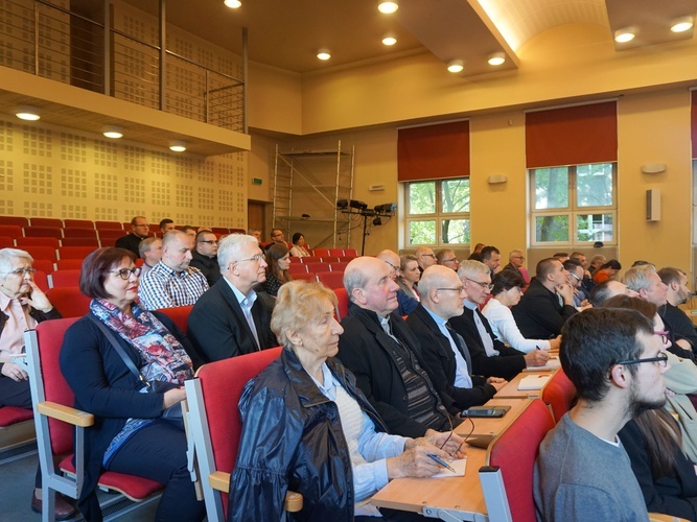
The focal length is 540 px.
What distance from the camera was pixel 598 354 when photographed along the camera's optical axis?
1288 millimetres

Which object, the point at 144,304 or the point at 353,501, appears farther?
the point at 144,304

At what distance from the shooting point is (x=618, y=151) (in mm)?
9550

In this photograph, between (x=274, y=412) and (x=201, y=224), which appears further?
(x=201, y=224)

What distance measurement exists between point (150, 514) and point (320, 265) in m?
4.82

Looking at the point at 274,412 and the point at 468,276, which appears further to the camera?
the point at 468,276

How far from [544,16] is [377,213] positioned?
4862 millimetres

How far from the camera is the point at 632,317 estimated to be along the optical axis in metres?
1.31

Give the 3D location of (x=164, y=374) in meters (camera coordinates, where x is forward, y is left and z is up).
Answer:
(2.11, 0.72, -0.45)

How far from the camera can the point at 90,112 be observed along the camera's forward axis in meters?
7.30

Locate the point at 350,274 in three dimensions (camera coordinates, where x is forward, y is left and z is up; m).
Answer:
(2.32, -0.01, -0.06)

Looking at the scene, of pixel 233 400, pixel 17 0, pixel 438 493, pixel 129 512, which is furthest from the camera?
pixel 17 0

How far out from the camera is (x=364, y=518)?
161 cm

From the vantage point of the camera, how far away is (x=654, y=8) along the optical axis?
24.4ft

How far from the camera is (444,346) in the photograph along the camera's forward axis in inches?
101

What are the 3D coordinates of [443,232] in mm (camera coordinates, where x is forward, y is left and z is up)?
(11600, -2058, 621)

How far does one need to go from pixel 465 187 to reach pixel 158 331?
32.1 feet

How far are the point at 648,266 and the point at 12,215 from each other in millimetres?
8159

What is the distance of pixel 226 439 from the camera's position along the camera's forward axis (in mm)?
1534

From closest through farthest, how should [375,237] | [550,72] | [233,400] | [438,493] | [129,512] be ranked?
1. [438,493]
2. [233,400]
3. [129,512]
4. [550,72]
5. [375,237]

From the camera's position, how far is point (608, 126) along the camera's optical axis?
9597 mm

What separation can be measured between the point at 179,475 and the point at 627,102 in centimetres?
1006

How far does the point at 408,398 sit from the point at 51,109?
7.11m
